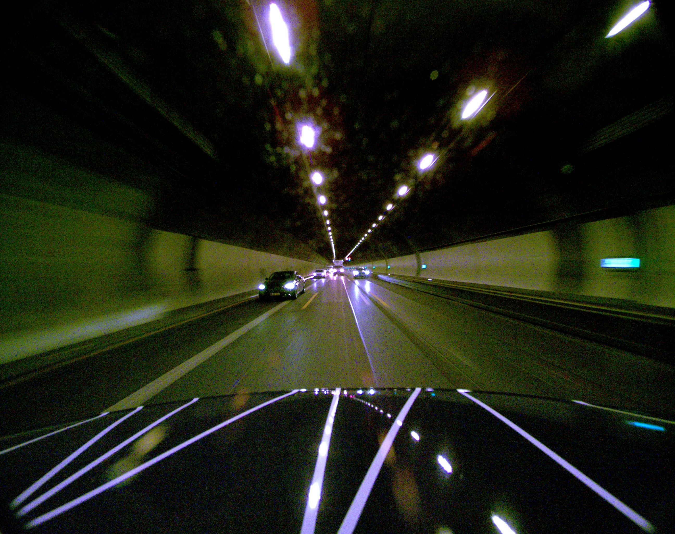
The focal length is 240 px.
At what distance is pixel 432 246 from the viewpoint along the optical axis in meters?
24.8

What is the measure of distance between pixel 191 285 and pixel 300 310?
5127 millimetres

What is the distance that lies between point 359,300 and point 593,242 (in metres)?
9.71

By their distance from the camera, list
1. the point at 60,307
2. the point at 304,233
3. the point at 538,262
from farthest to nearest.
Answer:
1. the point at 304,233
2. the point at 538,262
3. the point at 60,307

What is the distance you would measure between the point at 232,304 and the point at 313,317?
5126mm

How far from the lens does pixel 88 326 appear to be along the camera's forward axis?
5.52 meters

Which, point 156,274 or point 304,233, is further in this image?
point 304,233

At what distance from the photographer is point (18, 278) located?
4518mm

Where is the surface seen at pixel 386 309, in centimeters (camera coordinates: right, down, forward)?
(181, 153, 908)

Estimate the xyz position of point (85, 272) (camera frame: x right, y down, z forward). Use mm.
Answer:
(-6091, 64, 5686)

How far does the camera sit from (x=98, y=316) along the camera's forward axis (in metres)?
5.80

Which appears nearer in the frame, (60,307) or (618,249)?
(60,307)

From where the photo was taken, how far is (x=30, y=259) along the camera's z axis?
470 cm

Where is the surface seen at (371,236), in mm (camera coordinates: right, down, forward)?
(6087, -6078, 44165)

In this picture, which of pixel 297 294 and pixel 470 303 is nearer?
pixel 470 303

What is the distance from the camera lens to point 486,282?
1622 centimetres

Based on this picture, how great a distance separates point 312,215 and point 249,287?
10.8 meters

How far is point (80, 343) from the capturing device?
17.2ft

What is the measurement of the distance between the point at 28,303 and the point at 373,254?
60469 millimetres

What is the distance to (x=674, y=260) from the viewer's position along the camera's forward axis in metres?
6.86

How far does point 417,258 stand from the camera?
1210 inches

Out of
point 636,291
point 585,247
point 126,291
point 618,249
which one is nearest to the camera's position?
point 126,291

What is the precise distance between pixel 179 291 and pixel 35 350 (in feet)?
17.1
